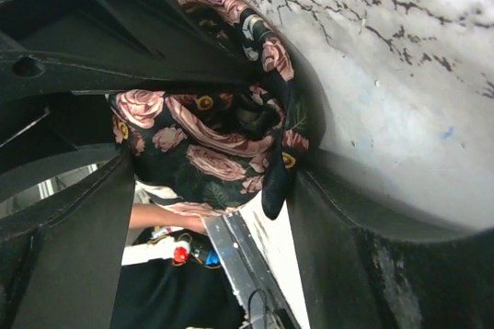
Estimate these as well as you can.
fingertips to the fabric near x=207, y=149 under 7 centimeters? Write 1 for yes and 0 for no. 1
